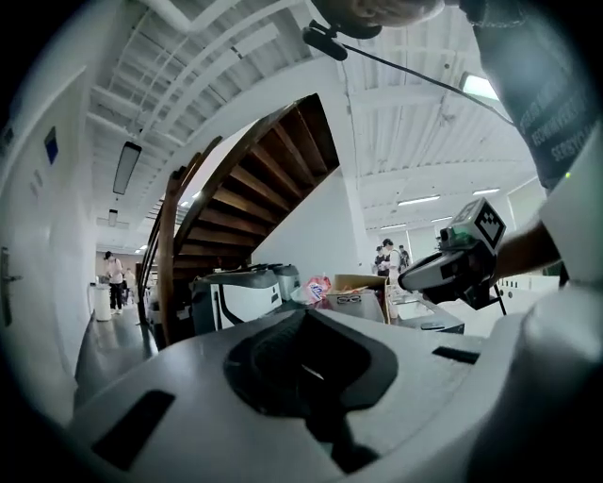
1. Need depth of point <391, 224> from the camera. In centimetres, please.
462 cm
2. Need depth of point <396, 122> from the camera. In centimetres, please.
126 cm
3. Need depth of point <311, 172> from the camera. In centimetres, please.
197 cm
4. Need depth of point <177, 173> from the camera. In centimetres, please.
138 cm
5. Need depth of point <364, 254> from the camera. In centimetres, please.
265 cm
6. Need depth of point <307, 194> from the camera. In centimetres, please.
214 cm
